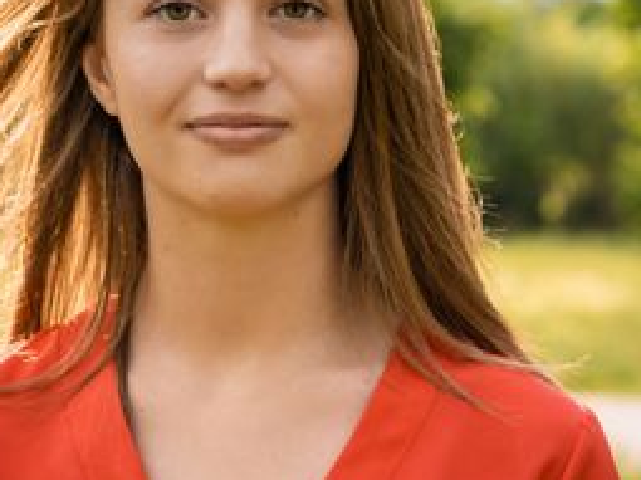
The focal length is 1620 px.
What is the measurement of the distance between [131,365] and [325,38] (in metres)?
0.46

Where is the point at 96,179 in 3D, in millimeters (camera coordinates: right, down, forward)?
(-281, -76, 2037)

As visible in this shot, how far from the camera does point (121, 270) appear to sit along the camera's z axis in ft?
6.57

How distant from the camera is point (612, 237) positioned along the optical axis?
30.6 metres

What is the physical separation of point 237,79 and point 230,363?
1.17 feet

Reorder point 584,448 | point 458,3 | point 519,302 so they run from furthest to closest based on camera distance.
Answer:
point 458,3 → point 519,302 → point 584,448

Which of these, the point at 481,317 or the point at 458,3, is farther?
the point at 458,3

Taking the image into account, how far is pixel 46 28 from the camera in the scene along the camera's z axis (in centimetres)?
195

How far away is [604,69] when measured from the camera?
116ft

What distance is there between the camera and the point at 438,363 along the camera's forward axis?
181 centimetres

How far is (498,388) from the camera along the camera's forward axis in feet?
5.79

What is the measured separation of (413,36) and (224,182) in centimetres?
28

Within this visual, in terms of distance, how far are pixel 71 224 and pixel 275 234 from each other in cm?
34

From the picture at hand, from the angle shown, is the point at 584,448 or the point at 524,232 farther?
the point at 524,232

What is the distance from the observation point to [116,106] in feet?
6.12

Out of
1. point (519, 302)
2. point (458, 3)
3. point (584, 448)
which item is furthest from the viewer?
point (458, 3)

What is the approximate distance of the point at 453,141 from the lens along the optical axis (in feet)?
6.34

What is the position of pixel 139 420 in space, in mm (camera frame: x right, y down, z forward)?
(-207, 207, 1850)

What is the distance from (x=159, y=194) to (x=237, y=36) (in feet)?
0.84

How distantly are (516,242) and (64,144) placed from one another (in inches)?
1058

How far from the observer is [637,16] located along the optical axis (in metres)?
30.1

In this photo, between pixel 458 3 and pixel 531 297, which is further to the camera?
pixel 458 3

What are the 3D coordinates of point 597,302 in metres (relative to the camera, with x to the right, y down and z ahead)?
(2.46, 0.56, 14.52)
